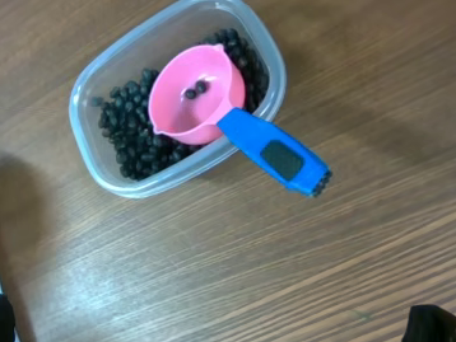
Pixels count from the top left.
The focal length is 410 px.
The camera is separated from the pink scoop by 33.0 centimetres.
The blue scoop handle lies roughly 16.1 centimetres from the fingertips.
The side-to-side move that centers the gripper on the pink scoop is 2.4 centimetres to the left.
